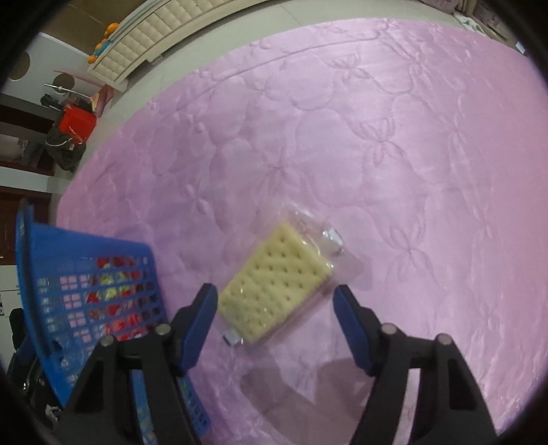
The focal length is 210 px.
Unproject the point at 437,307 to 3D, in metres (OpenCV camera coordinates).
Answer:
(0.110, 0.051, 0.103)

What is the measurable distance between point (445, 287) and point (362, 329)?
3.22 inches

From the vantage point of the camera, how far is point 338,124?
0.415ft

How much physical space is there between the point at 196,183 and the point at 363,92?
0.489ft

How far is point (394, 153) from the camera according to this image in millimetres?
116

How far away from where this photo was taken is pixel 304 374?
126mm

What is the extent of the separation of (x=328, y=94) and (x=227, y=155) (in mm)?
91

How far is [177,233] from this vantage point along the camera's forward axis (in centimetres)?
16.0

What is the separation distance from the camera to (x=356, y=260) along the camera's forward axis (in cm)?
12.2

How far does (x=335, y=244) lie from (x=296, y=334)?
0.216ft

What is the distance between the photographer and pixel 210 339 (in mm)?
148

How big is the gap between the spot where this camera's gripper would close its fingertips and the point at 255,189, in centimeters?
6.9

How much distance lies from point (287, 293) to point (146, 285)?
0.124 m

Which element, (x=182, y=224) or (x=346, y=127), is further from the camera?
(x=182, y=224)

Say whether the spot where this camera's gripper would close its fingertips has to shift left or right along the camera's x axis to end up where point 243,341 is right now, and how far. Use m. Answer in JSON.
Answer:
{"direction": "left", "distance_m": 0.025}

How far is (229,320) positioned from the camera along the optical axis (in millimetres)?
132

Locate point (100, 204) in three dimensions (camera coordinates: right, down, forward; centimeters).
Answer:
(-23.1, -3.7, 20.5)

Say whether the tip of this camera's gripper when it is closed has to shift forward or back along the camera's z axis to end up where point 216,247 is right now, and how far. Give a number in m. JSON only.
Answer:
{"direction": "forward", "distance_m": 0.020}

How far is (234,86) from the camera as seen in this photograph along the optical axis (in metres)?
0.151

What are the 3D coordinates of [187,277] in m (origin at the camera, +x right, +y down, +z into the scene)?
(-0.070, 0.036, 0.156)

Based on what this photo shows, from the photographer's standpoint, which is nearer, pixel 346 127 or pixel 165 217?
pixel 346 127

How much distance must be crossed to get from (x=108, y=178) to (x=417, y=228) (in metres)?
0.325

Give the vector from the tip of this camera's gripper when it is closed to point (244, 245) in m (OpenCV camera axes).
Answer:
(-0.022, -0.027, 0.013)

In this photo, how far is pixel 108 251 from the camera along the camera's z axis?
123mm
